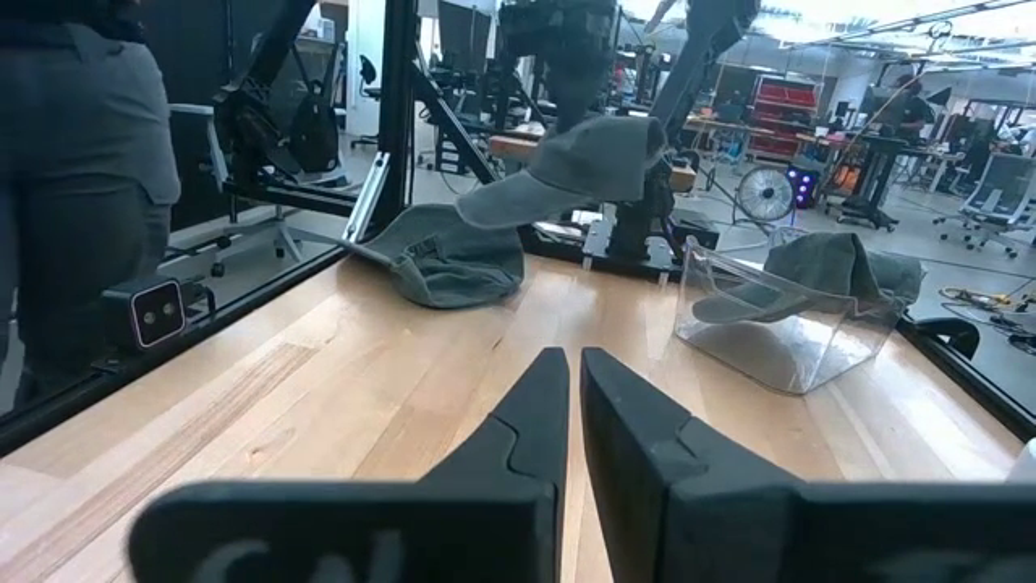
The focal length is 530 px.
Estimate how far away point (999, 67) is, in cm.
394.4
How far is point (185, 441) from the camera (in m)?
0.339
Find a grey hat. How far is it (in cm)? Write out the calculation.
Position in the image: (455, 264)
Opposite edges: (380, 233), (518, 286)
Span in the image = √((518 - 380)² + (286 - 233)²) = 148 px
Physical span ≈ 19.1 cm
Depth = focal length · physical span / span in the image = 530 · 19.1 / 148 = 68.4 cm
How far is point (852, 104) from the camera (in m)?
4.067
